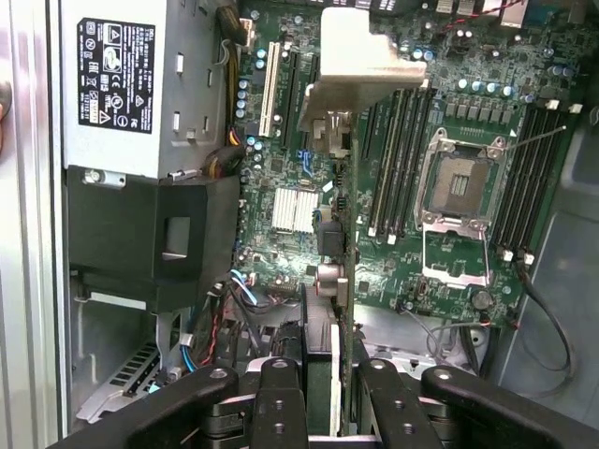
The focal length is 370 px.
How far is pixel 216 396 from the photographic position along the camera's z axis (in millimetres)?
95

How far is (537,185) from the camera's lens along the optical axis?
0.354m

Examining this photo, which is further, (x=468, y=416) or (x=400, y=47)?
(x=400, y=47)

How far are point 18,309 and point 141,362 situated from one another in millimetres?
209

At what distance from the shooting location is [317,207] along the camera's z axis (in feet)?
1.197

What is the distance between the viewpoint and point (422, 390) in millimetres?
102

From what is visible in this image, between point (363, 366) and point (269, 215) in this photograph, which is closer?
point (363, 366)

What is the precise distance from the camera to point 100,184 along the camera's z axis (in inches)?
9.68

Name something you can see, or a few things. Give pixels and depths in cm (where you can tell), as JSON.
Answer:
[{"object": "motherboard", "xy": [441, 111], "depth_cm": 34.9}, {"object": "gpu", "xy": [341, 188]}]

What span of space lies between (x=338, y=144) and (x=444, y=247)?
300 millimetres

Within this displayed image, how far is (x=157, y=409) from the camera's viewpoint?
85 mm

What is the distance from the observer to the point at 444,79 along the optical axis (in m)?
0.343

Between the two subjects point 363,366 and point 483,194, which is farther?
point 483,194

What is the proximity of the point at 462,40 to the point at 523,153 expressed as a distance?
120 millimetres

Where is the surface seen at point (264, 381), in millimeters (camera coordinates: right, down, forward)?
(-9, 41, 98)

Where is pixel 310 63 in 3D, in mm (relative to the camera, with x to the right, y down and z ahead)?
(11, -159, 351)

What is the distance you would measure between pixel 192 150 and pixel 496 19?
10.89 inches

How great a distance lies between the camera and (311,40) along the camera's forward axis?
0.346 m
